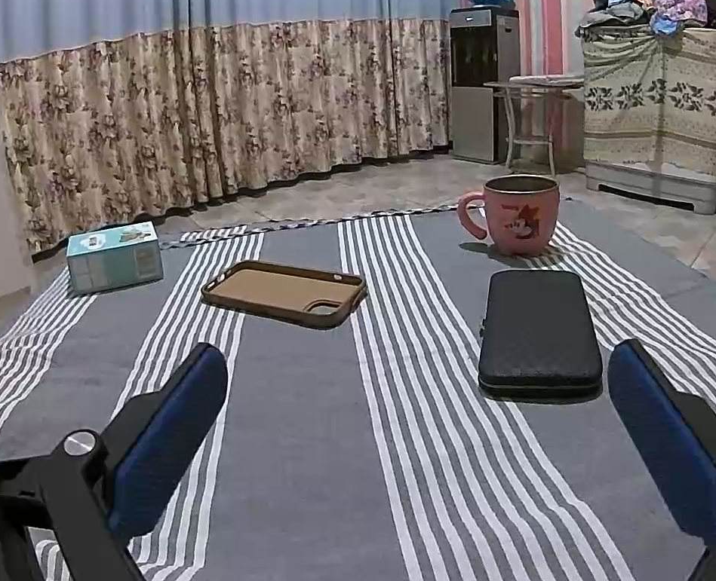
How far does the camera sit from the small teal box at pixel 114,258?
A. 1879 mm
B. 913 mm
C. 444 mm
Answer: C
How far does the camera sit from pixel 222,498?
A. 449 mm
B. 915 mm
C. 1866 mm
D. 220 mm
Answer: D
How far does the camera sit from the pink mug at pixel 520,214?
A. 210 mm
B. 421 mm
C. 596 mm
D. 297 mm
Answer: B
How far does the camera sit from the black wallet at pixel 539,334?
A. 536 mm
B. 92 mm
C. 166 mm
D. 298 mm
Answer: D
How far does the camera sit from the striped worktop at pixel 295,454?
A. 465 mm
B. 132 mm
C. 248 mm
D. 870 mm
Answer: C
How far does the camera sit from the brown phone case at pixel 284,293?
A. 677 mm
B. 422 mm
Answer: B
